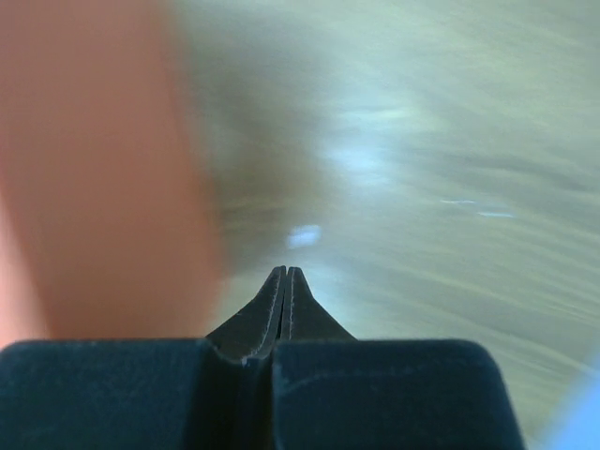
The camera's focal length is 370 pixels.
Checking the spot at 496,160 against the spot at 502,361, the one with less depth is the spot at 496,160.
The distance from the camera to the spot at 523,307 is 240 mm.
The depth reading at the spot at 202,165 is 208 mm.
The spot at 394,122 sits 205 mm from the camera.
